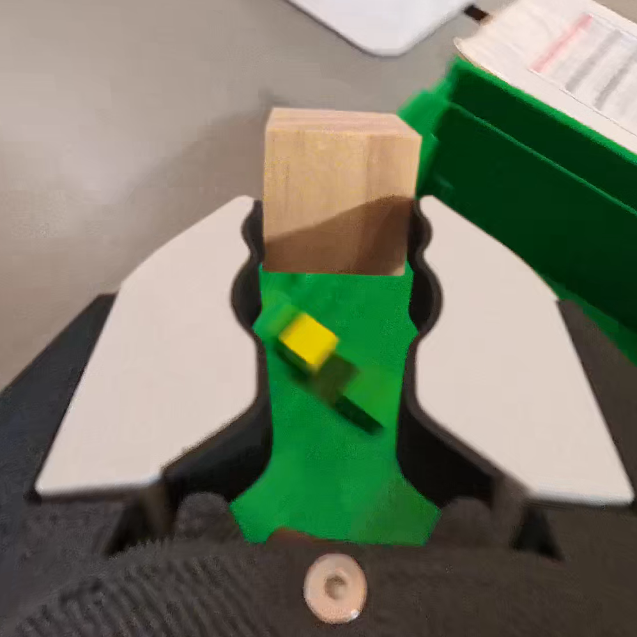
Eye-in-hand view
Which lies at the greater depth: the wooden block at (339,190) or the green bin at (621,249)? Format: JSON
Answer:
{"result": "green bin"}
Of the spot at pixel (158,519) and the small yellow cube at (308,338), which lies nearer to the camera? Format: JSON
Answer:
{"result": "spot at pixel (158,519)"}
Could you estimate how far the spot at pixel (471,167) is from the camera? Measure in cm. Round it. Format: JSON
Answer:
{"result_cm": 30}
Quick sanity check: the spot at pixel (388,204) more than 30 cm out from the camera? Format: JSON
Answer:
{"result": false}
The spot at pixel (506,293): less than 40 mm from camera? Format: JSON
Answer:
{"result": false}
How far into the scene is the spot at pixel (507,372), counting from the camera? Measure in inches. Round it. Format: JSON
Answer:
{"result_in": 3}
